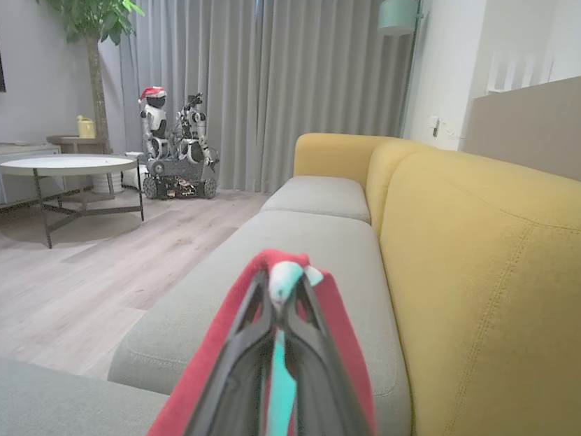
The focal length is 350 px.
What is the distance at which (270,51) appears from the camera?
11.586 feet

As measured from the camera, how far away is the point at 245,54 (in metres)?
3.57

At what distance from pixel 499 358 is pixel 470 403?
85mm

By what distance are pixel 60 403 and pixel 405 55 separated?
367.7 centimetres

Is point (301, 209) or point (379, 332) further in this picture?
point (301, 209)

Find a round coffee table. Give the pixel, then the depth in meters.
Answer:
[66,168], 1.861 meters

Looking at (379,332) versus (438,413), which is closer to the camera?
(438,413)

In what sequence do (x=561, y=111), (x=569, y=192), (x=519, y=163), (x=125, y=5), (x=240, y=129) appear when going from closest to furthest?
1. (x=569, y=192)
2. (x=561, y=111)
3. (x=519, y=163)
4. (x=125, y=5)
5. (x=240, y=129)

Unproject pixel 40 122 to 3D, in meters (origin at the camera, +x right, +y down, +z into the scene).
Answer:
(-2.061, -0.792, 2.806)

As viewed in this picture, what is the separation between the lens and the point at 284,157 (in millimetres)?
3744

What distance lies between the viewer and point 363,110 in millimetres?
3518

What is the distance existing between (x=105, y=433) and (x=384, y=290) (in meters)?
0.71

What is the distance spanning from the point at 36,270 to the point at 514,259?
76.68 inches

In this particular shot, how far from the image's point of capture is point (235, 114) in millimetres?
3710

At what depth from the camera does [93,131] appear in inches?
114.57

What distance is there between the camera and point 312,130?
363.7 cm

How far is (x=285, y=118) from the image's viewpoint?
11.975 ft

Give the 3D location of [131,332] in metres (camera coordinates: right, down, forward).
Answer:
(-0.316, 0.226, 0.652)
